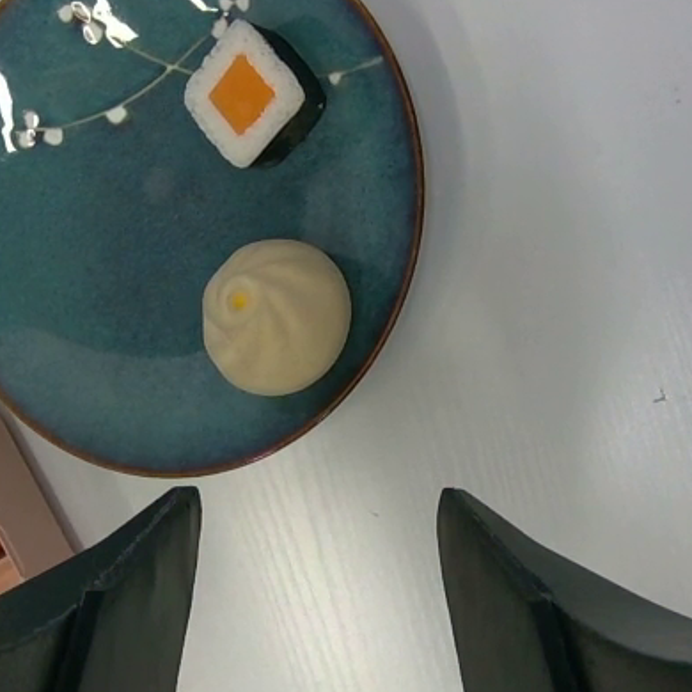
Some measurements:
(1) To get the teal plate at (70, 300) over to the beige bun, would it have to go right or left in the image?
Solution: right
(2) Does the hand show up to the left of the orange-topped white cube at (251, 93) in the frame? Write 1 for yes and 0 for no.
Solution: 0
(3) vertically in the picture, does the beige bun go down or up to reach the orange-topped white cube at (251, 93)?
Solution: up
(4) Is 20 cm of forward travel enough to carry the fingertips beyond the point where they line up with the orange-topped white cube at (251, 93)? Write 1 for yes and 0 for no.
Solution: 1
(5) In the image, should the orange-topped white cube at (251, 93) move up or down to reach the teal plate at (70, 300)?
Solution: down
